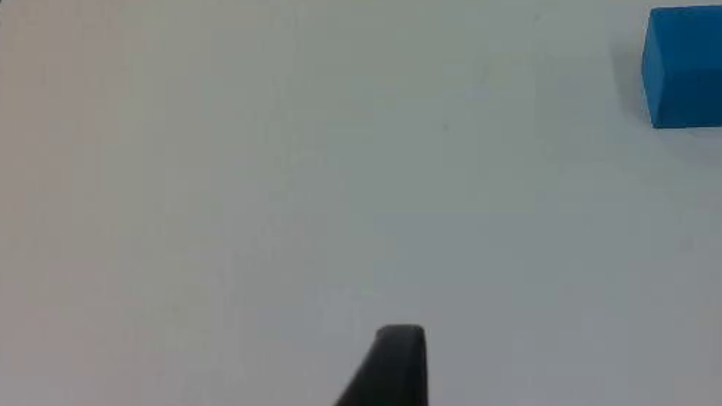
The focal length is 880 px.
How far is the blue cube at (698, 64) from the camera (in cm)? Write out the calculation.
True span: about 6.7 cm
Opposite edges: (696, 6), (702, 126)
Apparent span = sqrt((702 - 696)^2 + (126 - 6)^2) = 120 px
Distance = focal length * true span / apparent span = 880 * 6.7 / 120 = 49.1 cm
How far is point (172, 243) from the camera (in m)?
0.467
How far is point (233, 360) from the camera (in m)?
0.423
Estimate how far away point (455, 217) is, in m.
0.472
